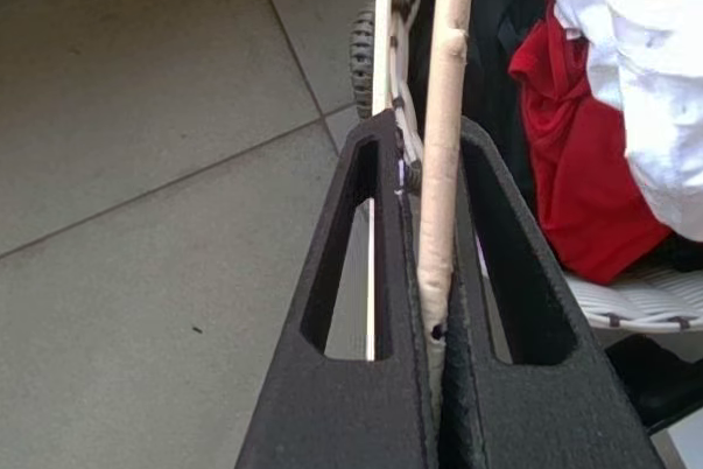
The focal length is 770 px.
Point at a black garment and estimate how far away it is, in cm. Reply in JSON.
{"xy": [510, 4], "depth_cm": 49.6}
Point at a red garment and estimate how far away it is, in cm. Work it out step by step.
Position in the image: (603, 229)
Endpoints: (525, 38), (623, 270)
Size in pixels = sqrt((623 - 525)^2 + (270 - 38)^2) = 252 px
Physical size ≈ 16.6 cm
Distance = focal length * physical size / size in pixels = 770 * 16.6 / 252 = 50.7 cm
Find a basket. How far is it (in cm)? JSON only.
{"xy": [654, 301], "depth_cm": 49.5}
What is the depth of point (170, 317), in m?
0.758
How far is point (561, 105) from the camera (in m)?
0.475
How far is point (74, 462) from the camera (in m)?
0.737
